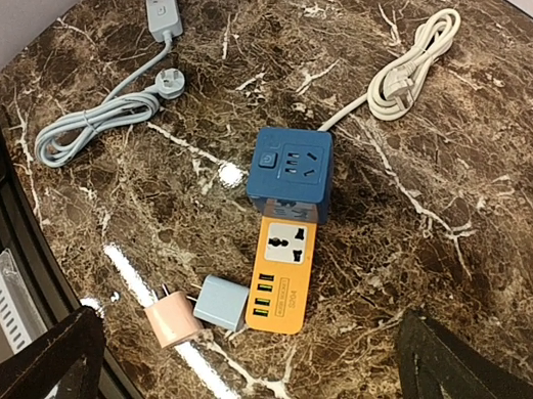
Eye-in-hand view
(1) In the approach direction, what's the distance between the fingertips and the blue cube socket (centimeters)? Roughly is fine.
Solution: 17
(2) Could you estimate how far the pink charger at pixel (170,321) is from the fingertips of the gripper (centimeters)? Roughly is fine.
Solution: 23
(3) how far forward along the gripper's axis is the orange adapter relative to the finger tips
Answer in centimeters. Roughly is fine.
Solution: 15
(4) Along the gripper's pointing direction, how far is the fingertip plane from the light blue charger at pixel (223,304) (centimeters)? Roughly is fine.
Solution: 14
(5) Which direction, left or right, aligns the end effector with the orange adapter?
Solution: right
(6) Align with the light blue charger at pixel (223,304): left or right?
Solution: left
(7) Lateral shift needed to align the end effector with the blue cube socket (centimeters)? Roughly is fine. Use signs: + is right.
Solution: +3
